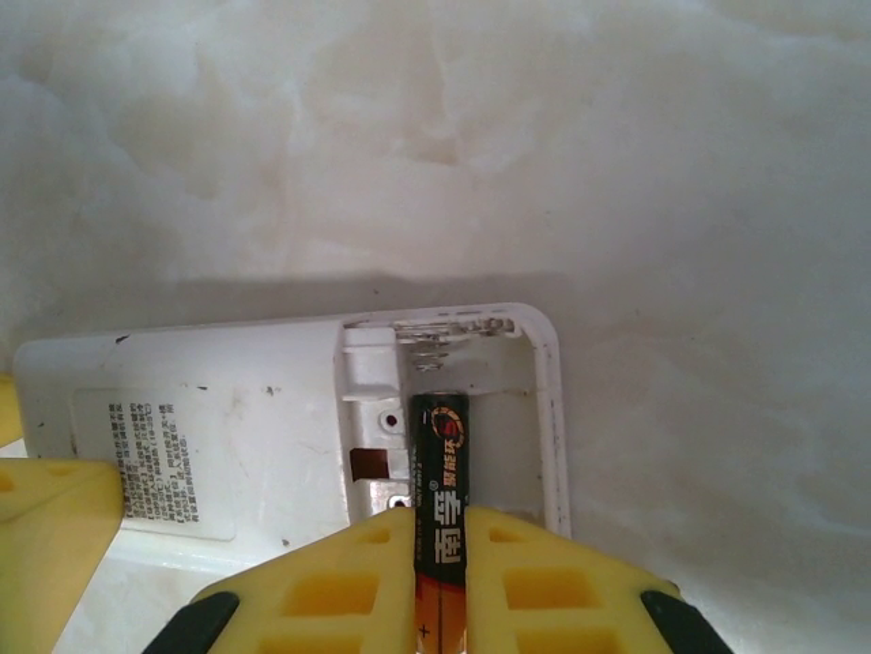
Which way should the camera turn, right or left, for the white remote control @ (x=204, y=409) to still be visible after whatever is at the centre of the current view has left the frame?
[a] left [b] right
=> a
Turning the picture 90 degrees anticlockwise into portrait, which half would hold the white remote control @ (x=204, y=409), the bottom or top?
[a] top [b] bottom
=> b
